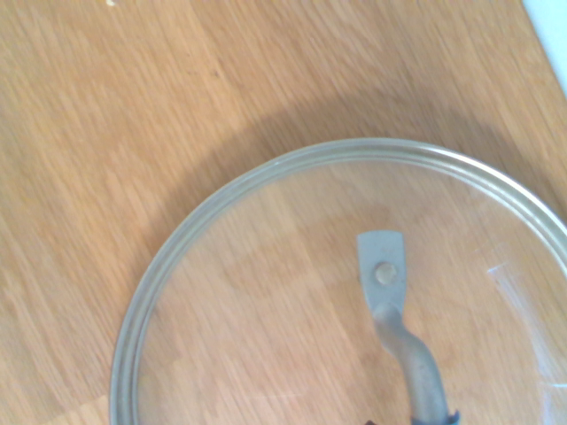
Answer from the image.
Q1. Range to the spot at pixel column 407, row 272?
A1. ~18.4 centimetres

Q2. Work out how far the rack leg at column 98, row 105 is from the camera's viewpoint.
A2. No rack leg in view, so I can't say.

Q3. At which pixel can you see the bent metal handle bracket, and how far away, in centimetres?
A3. column 390, row 301, 18.2 centimetres

